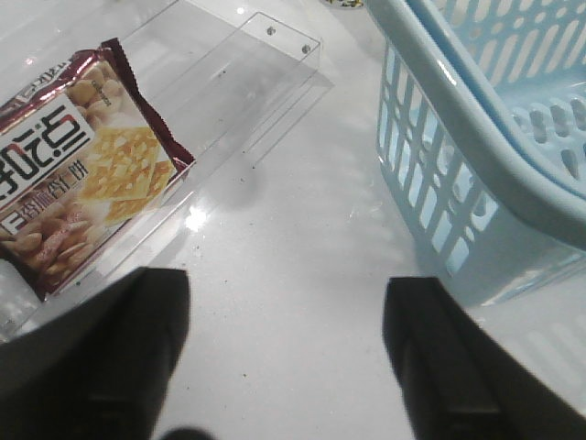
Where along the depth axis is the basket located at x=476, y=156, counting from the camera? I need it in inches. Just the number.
7.2

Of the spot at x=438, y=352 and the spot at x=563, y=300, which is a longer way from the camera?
spot at x=563, y=300

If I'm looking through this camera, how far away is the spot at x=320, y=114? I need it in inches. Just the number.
16.8

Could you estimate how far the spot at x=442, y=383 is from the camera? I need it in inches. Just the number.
3.0

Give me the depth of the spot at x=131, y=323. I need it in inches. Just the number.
3.6

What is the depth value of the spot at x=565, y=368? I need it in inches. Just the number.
12.1

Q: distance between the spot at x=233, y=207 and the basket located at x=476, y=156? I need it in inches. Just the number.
9.0

